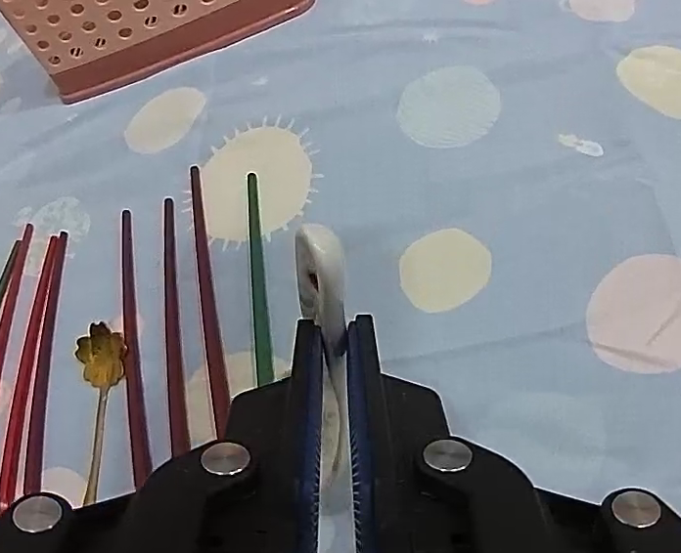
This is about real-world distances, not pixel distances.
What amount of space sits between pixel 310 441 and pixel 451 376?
5.00 inches

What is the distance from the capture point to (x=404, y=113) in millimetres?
266

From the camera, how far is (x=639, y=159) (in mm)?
218

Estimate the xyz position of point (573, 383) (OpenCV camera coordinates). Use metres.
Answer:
(0.076, 0.037, 0.187)

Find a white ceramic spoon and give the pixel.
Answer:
(315, 262)

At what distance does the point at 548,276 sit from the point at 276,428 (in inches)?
5.89

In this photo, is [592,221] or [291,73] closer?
[592,221]

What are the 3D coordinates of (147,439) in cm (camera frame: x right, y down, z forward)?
(-7.4, 6.5, 22.3)

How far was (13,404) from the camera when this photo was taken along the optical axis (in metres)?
0.248

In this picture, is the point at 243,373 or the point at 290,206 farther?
the point at 290,206

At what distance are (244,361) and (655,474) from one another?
152mm

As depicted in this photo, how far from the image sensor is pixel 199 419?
22.2cm

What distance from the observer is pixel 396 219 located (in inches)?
9.46

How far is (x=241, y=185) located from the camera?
27.4 centimetres

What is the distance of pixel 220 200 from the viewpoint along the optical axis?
27.4 cm

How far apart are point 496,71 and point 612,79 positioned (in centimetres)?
5.5

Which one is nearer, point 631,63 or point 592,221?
point 592,221

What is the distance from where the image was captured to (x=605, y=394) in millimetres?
182
